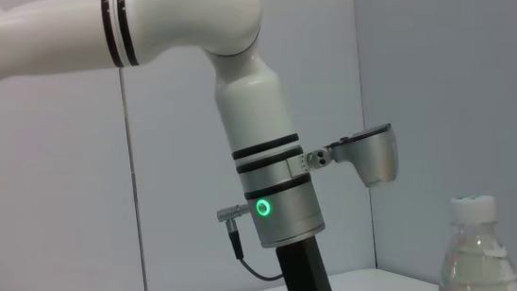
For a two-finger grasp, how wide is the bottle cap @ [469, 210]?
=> 2 cm
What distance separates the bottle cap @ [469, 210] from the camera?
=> 41 cm
